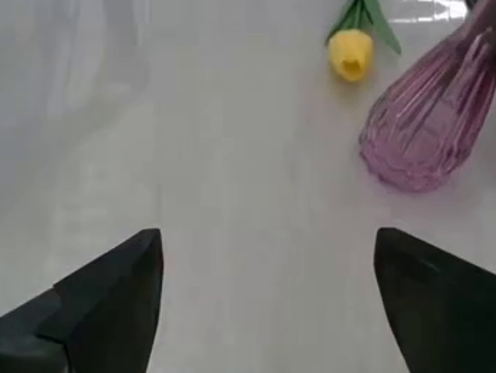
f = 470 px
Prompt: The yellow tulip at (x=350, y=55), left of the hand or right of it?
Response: right

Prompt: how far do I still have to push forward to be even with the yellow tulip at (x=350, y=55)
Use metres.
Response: 0.253 metres

